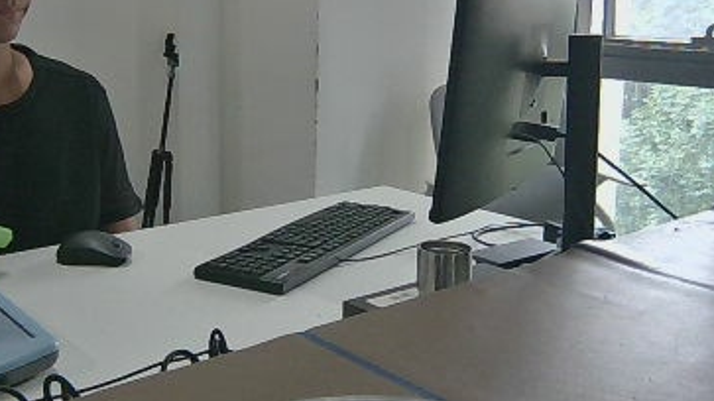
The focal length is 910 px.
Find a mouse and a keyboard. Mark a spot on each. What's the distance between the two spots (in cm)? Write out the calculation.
Mouse: pixel (95, 246), depth ≈ 129.3 cm
Keyboard: pixel (296, 252), depth ≈ 129.7 cm
Offset across the image ≈ 28.3 cm
Depth offset = 129.7 − 129.3 = 0.4 cm
Total distance = √(offset across the image² + depth offset²) = √(28.3² + 0.4²) = 28.3 cm
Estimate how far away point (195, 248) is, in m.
1.38
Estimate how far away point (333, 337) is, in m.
0.77
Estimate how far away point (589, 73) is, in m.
1.13
